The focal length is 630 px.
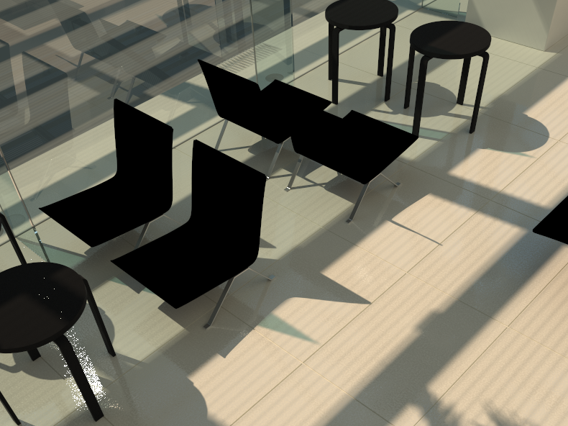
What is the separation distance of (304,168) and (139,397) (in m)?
2.71

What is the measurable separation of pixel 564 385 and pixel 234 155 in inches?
137

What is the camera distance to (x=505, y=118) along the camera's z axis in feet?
20.4

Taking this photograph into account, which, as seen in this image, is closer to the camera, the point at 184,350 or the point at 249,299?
the point at 184,350

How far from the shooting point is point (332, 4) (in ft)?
21.4

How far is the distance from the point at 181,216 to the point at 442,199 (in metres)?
2.15

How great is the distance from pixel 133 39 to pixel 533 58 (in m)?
4.24

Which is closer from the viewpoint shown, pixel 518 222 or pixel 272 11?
pixel 518 222

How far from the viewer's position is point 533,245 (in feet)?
15.7

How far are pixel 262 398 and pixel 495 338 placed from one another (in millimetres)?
1583

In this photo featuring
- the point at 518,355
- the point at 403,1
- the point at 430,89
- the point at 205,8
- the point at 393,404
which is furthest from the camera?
the point at 403,1

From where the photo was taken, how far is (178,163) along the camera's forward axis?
5914mm

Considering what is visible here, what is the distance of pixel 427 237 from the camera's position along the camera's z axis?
492 centimetres

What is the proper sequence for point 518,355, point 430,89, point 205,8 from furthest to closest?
point 430,89
point 205,8
point 518,355

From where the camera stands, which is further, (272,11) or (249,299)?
(272,11)

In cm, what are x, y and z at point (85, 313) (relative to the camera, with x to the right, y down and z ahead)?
(-143, 71, 444)

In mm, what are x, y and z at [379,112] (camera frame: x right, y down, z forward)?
(934, -948, 6438)

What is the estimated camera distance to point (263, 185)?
4142 mm

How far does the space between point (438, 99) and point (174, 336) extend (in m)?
3.80

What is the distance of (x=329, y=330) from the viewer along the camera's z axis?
4.19 meters

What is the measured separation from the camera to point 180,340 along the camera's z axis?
13.7 ft

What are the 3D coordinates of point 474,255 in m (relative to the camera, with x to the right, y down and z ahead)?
(1.42, 0.32, 4.73)

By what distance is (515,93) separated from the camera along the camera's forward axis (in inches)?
260
